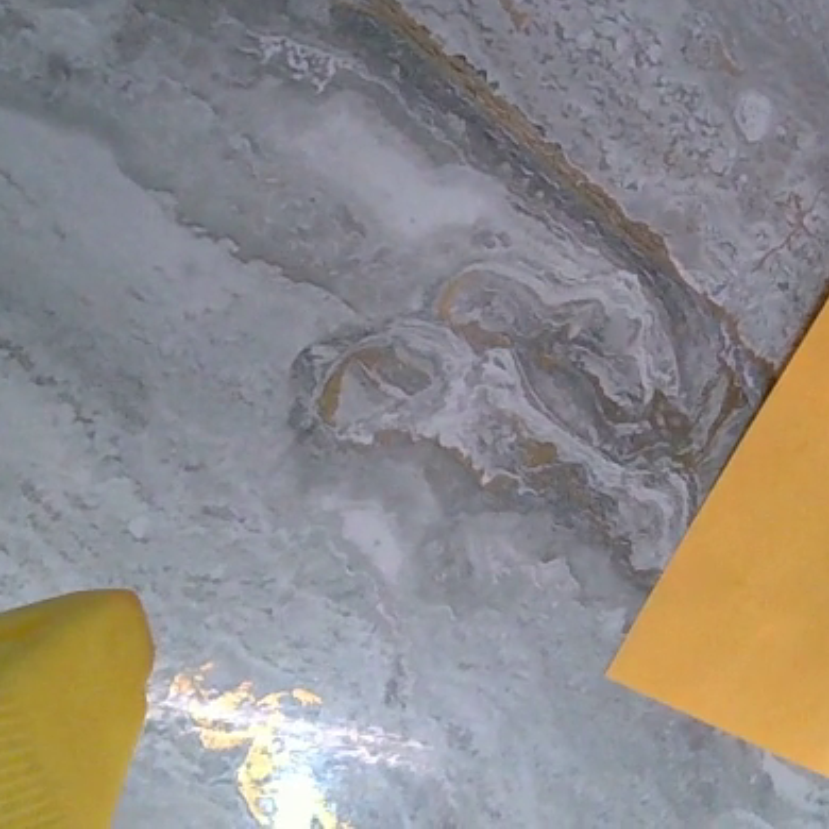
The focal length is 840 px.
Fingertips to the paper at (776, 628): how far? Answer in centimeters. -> 14.3
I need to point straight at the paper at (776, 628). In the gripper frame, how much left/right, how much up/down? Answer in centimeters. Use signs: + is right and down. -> 6.1, 9.2
